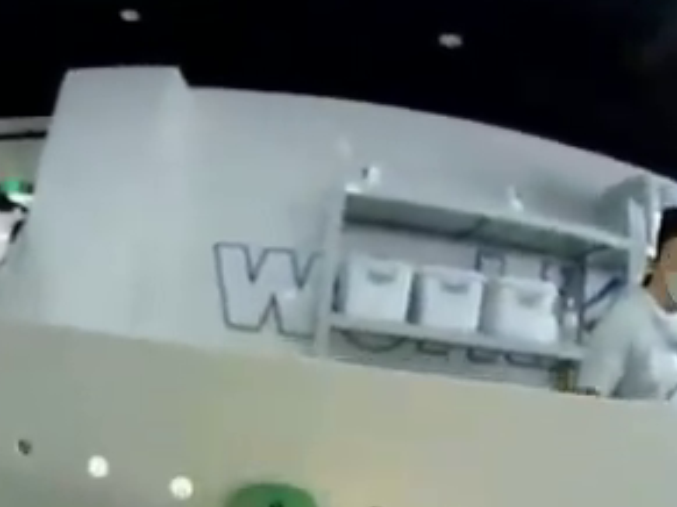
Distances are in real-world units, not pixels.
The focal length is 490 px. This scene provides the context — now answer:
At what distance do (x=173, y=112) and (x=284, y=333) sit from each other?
1.400 meters

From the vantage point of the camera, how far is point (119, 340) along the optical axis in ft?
0.395

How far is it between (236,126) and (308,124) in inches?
16.09

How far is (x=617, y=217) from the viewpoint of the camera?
2.456 metres

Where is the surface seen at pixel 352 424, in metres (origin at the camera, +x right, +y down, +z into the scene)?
(0.004, 0.043, 0.119)

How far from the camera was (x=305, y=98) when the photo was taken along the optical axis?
2784mm

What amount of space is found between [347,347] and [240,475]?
2.430 meters

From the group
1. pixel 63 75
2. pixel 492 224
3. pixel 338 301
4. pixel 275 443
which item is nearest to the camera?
pixel 275 443

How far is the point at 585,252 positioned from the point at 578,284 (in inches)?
10.78

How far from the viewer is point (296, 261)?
263.8 cm

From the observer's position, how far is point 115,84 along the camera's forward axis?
2567 mm

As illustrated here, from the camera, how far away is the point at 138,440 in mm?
116

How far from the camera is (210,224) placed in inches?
103.20

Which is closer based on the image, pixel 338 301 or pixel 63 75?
pixel 338 301

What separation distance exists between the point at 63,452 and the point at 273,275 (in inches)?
99.12

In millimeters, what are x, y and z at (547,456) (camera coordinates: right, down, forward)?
(60, 54, 120)

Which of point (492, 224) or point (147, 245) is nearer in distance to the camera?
point (492, 224)

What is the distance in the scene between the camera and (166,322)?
8.256 ft

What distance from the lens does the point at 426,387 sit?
12.2 centimetres

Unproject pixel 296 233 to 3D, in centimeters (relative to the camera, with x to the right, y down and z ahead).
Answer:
(-22.4, -10.7, 265.9)

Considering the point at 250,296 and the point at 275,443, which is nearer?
the point at 275,443

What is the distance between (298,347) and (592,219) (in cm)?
195.4

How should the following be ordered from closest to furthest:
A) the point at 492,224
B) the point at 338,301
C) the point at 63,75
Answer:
the point at 338,301, the point at 492,224, the point at 63,75
